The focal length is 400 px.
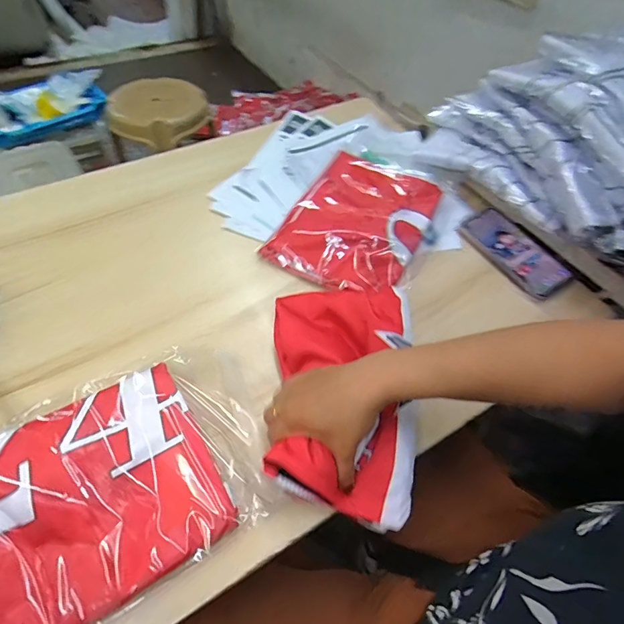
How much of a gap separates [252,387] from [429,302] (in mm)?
263

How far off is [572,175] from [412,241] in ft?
0.678

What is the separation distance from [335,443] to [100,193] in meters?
0.495

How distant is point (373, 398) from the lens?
1.130 feet

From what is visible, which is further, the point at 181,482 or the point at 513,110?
the point at 513,110

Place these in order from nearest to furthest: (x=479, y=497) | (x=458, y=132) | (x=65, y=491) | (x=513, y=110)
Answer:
(x=65, y=491), (x=479, y=497), (x=513, y=110), (x=458, y=132)

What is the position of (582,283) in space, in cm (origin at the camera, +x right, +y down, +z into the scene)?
(38.1, -4.0, 56.2)

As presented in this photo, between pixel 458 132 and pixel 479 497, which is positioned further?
pixel 458 132

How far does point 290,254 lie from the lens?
555 millimetres

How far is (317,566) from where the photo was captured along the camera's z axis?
0.515m

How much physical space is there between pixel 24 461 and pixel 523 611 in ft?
1.321

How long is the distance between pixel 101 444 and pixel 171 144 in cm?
121.0

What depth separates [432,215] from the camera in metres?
0.615

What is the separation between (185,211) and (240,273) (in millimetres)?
135

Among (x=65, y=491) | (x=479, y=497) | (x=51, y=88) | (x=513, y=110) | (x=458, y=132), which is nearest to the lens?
(x=65, y=491)

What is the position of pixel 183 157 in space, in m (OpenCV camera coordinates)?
(-0.217, -0.259, 0.669)

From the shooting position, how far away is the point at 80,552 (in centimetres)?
34.7

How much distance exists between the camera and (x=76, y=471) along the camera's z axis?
365 millimetres

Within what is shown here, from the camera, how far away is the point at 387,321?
0.433 metres

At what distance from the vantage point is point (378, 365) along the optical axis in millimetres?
356

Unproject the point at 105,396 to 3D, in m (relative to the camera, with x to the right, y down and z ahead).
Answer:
(-0.212, 0.087, 0.408)

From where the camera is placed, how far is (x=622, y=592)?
0.195m
